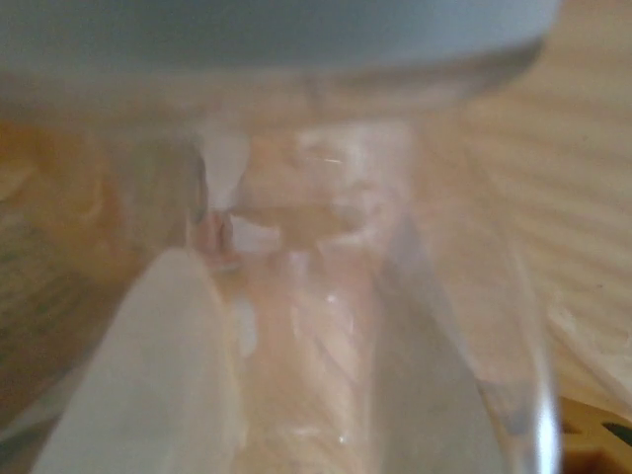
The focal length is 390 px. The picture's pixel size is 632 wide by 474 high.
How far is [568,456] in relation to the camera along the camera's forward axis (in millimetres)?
59
